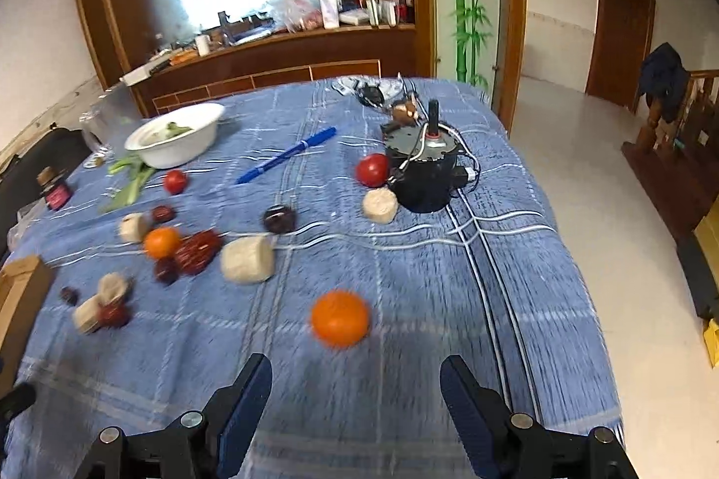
Q: To get to the white bowl at (162, 154) in this view, which way must the small orange fruit at (341, 315) slide, left or right?
A: left
Q: If the robot picked up the small orange fruit at (341, 315) and set it down at the white bowl at (162, 154), would the object move farther from the camera or closer to the camera?
A: farther
Q: In the photo, compared with the small orange fruit at (341, 315), is the white bowl at (162, 154) down or up?
A: up
